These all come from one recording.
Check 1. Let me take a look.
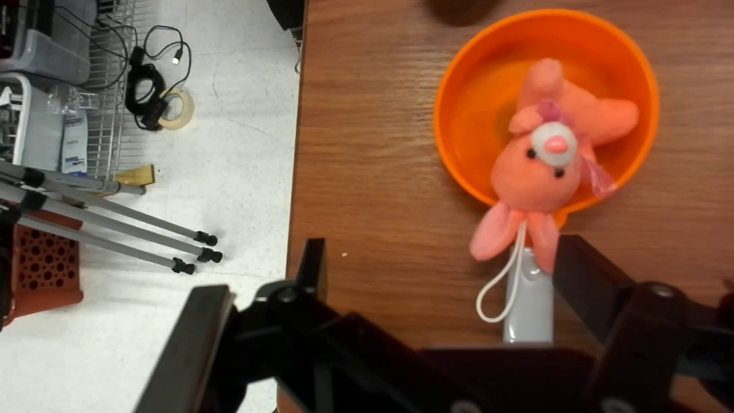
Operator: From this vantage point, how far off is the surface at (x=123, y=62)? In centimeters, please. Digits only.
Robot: 113.4
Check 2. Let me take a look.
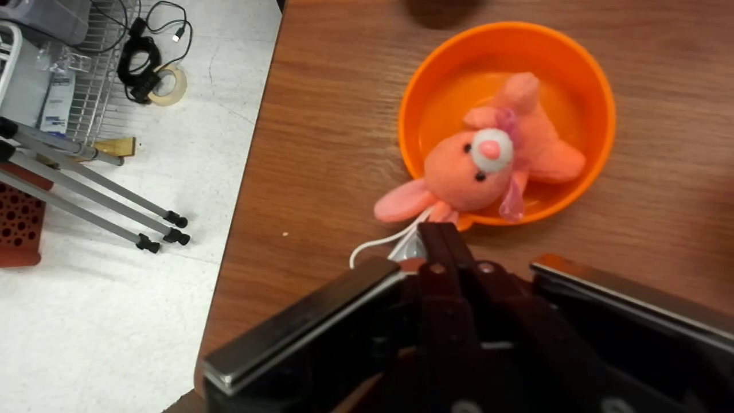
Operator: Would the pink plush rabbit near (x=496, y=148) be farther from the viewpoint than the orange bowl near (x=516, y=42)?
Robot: no
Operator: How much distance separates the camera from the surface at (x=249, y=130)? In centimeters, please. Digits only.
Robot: 110.0
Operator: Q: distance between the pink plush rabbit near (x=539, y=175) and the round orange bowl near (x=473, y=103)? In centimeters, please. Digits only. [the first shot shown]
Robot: 6.4
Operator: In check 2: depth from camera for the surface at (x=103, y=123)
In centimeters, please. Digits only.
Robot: 118.3
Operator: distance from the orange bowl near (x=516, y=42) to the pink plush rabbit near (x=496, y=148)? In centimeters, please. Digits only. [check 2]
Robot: 6.4
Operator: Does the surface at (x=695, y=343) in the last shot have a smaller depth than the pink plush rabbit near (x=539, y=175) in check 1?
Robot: yes
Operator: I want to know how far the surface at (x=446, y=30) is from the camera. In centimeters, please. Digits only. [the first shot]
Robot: 22.8
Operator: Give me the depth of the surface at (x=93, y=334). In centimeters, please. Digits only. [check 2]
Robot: 109.0
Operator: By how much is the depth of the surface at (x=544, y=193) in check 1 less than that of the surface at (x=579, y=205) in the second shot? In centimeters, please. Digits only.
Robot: 3.0
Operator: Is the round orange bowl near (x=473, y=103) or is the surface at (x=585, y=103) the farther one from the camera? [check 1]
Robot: round orange bowl near (x=473, y=103)
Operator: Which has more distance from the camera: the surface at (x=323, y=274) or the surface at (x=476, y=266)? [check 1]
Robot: surface at (x=476, y=266)
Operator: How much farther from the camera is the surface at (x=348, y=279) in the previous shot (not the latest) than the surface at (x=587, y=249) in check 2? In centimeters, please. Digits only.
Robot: 3.1
